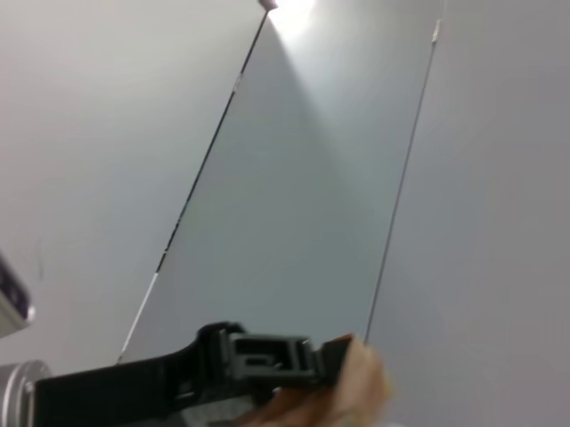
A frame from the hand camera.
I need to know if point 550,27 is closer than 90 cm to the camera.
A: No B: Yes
B
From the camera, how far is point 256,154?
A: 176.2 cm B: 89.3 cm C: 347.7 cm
B
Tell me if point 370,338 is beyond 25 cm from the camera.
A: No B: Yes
B
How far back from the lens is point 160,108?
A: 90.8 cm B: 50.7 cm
A
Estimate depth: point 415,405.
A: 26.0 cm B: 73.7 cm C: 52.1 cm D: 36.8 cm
C
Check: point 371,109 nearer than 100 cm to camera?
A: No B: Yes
B
